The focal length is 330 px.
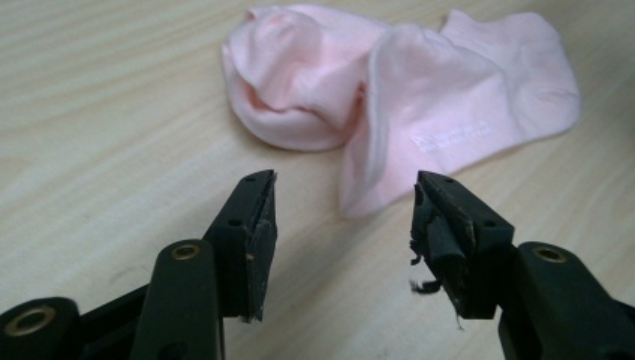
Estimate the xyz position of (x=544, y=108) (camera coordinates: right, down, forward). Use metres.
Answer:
(0.133, -0.042, 0.189)

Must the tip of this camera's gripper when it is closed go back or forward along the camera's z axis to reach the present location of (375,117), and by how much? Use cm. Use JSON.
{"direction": "forward", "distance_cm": 1.8}

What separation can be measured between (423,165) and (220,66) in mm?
110

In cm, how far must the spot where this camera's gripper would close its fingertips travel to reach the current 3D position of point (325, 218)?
2.7

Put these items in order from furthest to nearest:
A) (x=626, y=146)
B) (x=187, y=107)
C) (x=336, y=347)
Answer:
(x=626, y=146) > (x=187, y=107) > (x=336, y=347)

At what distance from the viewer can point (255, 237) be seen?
7.6cm

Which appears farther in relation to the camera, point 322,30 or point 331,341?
point 322,30

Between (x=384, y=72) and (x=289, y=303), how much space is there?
102 mm

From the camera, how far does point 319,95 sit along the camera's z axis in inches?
5.42

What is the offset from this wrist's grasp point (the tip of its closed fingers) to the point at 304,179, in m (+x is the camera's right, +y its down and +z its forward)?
(-0.015, -0.008, 0.030)

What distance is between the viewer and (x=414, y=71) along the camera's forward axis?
14.8 centimetres

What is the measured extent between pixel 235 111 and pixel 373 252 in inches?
3.28

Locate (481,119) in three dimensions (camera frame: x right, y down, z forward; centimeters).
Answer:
(8.9, -3.3, 17.5)

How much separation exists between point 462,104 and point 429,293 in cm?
10.3

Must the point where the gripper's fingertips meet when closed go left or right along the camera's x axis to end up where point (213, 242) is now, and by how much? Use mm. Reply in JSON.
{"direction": "left", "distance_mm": 32}

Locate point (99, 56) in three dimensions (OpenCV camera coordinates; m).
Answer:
(-0.100, -0.057, 0.148)

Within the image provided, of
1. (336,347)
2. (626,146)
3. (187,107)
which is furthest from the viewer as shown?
(626,146)

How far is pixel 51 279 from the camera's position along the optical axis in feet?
0.364

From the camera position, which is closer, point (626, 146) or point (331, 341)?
point (331, 341)

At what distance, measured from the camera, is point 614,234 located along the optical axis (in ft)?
0.541

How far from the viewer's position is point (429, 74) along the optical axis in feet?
0.503

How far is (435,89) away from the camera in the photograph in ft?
0.532

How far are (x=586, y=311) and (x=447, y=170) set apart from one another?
0.369ft

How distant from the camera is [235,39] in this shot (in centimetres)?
13.2

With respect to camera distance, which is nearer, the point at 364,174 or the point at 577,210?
the point at 364,174

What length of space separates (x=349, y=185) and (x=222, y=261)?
8.0cm

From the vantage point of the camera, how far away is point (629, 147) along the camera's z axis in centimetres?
19.2
